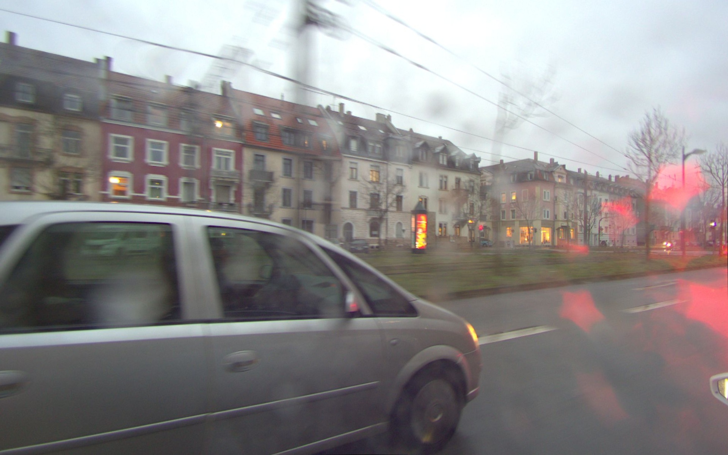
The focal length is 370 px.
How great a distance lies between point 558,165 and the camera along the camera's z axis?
75.1 m

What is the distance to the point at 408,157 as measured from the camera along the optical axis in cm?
5181

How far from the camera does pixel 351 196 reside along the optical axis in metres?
47.0

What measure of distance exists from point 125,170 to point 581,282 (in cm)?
3602

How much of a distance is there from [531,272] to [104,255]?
469 inches

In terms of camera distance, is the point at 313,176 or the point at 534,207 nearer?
the point at 313,176

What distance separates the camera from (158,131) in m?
34.4

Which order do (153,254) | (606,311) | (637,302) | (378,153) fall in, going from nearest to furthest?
(153,254) → (606,311) → (637,302) → (378,153)

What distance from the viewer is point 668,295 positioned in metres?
9.19

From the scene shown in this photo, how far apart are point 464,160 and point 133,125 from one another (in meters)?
45.0

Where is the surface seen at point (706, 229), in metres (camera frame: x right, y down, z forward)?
(49.55, -0.12, 54.41)

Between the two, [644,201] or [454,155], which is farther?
[454,155]

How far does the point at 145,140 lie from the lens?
3384cm

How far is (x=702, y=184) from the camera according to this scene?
27924 millimetres

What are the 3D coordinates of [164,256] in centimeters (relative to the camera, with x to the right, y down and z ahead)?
(-101, 12, 187)

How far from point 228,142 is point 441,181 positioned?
3118 cm

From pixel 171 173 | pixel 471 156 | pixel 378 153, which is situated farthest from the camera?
pixel 471 156

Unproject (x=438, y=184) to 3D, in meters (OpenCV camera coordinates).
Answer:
(10.76, -6.57, 55.69)

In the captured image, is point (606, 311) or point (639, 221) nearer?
point (606, 311)

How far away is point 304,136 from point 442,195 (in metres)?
50.5

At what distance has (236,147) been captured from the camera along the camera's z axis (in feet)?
126

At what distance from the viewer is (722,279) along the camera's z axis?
34.7ft

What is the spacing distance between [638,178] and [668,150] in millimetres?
1819
